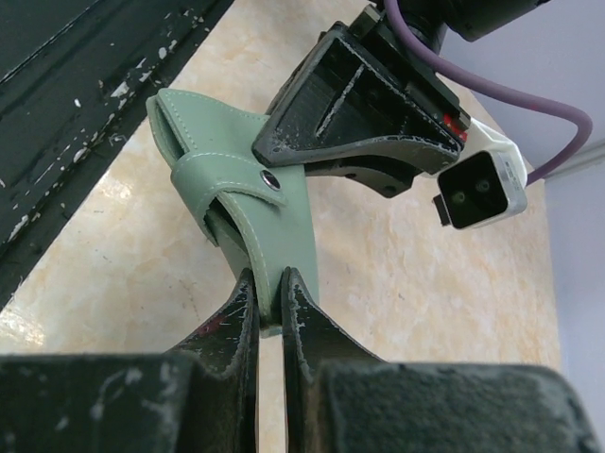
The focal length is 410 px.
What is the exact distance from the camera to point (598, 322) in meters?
0.67

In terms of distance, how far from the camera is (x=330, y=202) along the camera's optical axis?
0.42 meters

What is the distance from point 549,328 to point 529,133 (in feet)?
1.34

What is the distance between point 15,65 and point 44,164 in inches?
2.65

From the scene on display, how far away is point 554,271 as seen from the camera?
0.77m

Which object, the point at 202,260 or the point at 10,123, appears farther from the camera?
the point at 202,260

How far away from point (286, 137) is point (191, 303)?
0.506 feet

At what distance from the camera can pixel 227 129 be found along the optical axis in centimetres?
16.0

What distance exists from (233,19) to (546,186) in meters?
0.78

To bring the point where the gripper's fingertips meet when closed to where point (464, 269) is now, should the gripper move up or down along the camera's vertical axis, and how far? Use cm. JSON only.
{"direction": "down", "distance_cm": 3.6}

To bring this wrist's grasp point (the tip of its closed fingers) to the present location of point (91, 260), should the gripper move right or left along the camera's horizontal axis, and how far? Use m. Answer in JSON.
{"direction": "left", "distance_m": 0.124}

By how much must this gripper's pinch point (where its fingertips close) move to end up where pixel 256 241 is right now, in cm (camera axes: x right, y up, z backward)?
(-0.4, 1.7, 2.2)

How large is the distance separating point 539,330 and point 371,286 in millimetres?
391

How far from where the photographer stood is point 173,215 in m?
0.30

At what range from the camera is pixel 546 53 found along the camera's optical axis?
0.73 meters

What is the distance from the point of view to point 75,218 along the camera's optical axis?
255 mm

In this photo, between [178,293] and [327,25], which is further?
[327,25]

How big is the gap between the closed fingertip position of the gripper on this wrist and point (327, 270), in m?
0.24

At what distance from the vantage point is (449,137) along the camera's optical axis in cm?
23.0

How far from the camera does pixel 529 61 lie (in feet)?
2.47

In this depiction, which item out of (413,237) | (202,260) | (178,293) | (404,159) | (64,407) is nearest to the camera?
(64,407)

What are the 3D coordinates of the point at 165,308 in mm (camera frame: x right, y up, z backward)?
(-94, -56, -275)

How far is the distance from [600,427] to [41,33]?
0.80 meters

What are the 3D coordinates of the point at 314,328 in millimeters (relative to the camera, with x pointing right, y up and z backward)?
(3, -24, -96)

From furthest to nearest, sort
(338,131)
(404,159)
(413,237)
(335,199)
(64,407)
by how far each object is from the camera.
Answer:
1. (413,237)
2. (335,199)
3. (404,159)
4. (338,131)
5. (64,407)

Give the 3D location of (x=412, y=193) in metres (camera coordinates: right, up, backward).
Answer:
(0.140, 0.042, -0.530)

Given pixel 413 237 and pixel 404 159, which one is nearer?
pixel 404 159
